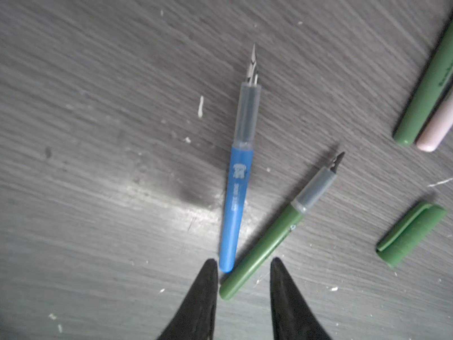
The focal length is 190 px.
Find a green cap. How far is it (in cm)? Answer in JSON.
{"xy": [409, 231], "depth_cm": 14.6}
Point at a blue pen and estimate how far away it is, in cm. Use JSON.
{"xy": [250, 89], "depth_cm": 9.2}
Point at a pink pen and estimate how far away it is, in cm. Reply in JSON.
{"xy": [445, 122], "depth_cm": 11.9}
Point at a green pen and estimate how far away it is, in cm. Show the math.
Position in the image: (292, 215)
Opposite edges: (222, 298), (343, 155)
Apparent span = √((343 − 222)² + (298 − 155)²) = 187 px
Real span ≈ 12.2 cm
Distance = focal length × real span ÷ apparent span = 190 × 12.2 ÷ 187 = 12.4 cm
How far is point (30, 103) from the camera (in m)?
0.084
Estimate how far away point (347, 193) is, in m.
0.133
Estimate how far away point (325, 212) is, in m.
0.136
